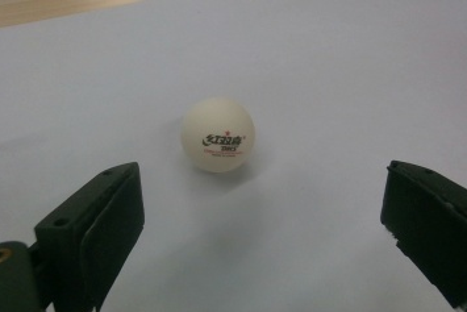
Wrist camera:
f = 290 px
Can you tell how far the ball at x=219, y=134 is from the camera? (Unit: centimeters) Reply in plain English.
The camera is separated from the ball at x=219, y=134 by 13.6 centimeters.
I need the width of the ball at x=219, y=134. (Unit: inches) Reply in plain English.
The width of the ball at x=219, y=134 is 1.4 inches.
